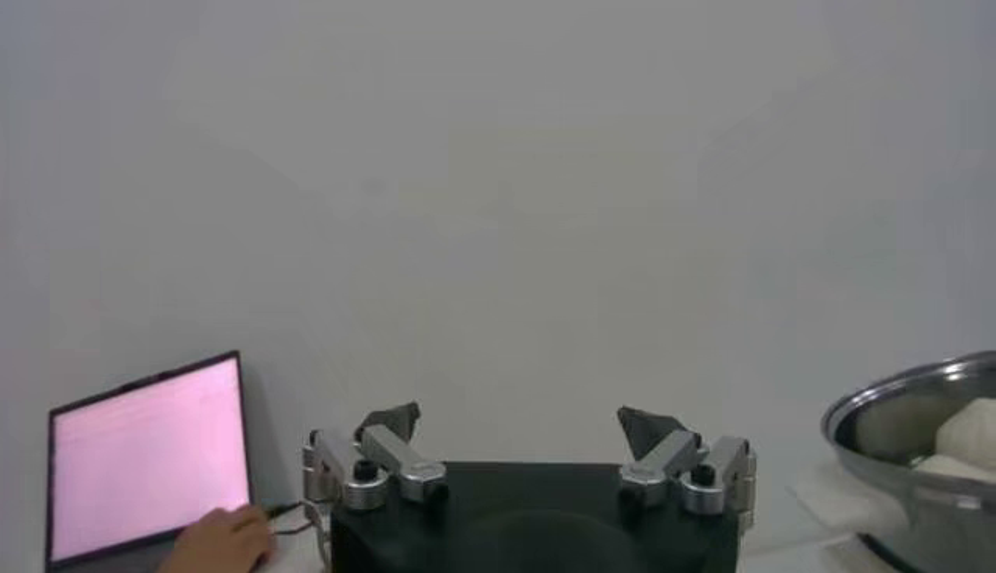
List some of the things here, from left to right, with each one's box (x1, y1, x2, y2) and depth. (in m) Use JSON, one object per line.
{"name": "laptop", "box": [47, 350, 254, 573], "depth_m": 0.761}
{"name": "silver metal bowl", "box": [822, 352, 996, 573], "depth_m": 0.437}
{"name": "white block", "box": [915, 455, 996, 484], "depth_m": 0.388}

